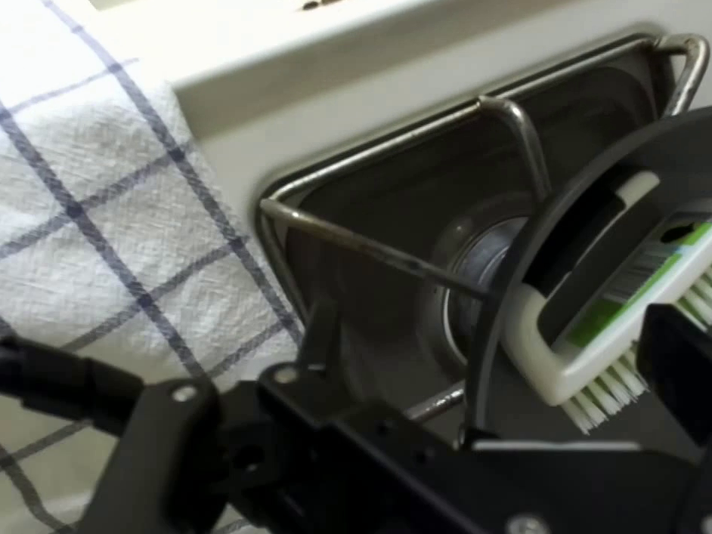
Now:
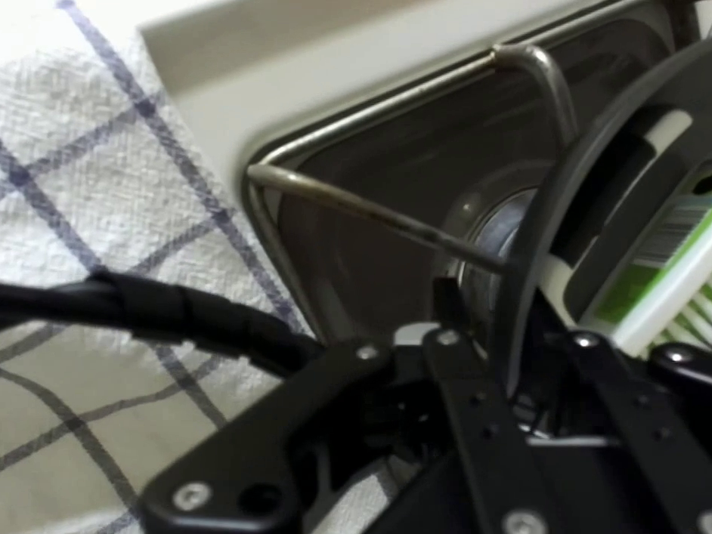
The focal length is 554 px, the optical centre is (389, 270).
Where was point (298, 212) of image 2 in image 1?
[303, 237]
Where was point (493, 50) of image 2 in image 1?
[479, 100]
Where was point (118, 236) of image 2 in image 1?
[151, 258]
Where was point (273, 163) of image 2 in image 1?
[281, 199]
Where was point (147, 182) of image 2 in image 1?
[176, 214]
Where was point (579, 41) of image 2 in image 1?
[563, 87]
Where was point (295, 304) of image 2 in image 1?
[298, 317]
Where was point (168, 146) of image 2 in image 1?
[194, 186]
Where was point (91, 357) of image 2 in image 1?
[126, 357]
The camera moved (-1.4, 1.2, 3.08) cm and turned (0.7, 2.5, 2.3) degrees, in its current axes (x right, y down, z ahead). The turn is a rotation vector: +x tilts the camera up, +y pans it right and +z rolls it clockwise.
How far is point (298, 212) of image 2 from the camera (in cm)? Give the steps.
Same point in image 1: (303, 237)
Lens distortion: small
Corrected for the turn = (303, 237) rotated by (-0.7, -2.5, -2.3) degrees = (277, 248)
Parallax in y = 248 − 212 = 36 px
Pixels from centre = 248 − 270 = -22 px
Depth = (focal length × move down − pixels from centre × move ahead) / parallax = (554 × 1.2 − (-22) × 3.08) / 36 = (664.8 − (-67.76)) / 36 = 732.56 / 36 = 20.3 cm
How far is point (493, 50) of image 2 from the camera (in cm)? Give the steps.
Same point in image 1: (479, 100)
Lens distortion: small
Corrected for the turn = (479, 100) rotated by (-0.7, -2.5, -2.3) degrees = (447, 105)
Parallax in y = 105 − 50 = 55 px
Pixels from centre = 105 − 270 = -165 px
Depth = (focal length × move down − pixels from centre × move ahead) / parallax = (554 × 1.2 − (-165) × 3.08) / 55 = (664.8 − (-508.2)) / 55 = 1173 / 55 = 21.3 cm
